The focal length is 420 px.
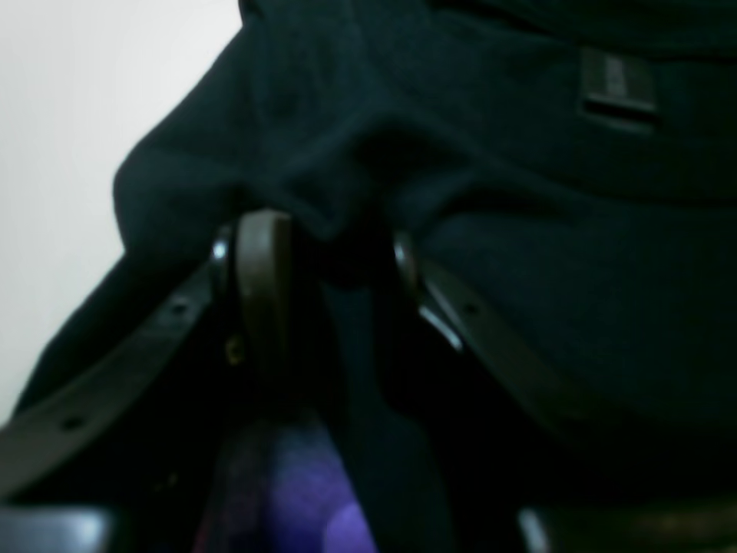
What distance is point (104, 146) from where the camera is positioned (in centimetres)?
18.7

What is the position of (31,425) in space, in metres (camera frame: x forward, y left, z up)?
(0.051, 0.044, -0.020)

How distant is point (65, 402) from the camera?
0.06 meters

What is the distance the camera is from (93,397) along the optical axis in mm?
57

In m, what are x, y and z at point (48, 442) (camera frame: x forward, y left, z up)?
(0.048, 0.039, -0.020)

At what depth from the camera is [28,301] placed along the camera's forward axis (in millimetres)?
157

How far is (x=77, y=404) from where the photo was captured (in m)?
0.06

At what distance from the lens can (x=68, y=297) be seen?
156 mm

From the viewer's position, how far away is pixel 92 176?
0.591 feet

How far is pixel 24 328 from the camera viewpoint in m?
0.15
